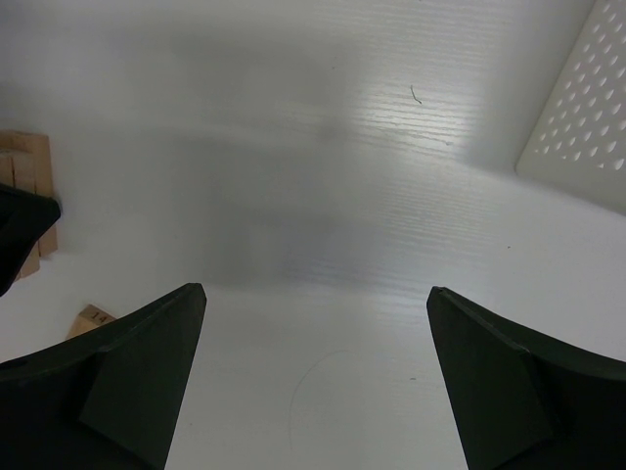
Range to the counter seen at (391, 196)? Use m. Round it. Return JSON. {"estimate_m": 0.23}
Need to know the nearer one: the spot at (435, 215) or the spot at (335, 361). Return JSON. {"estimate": "spot at (435, 215)"}
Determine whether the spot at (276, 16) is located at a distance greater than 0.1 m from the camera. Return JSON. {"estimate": true}
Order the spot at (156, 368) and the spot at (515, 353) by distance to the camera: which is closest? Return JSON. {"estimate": "spot at (515, 353)"}
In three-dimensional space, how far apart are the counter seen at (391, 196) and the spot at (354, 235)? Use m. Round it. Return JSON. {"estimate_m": 0.03}
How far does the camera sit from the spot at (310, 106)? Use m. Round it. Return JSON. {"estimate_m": 0.22}
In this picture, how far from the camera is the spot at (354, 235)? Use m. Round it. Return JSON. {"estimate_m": 0.24}
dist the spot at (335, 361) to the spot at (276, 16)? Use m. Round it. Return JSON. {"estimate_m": 0.22}
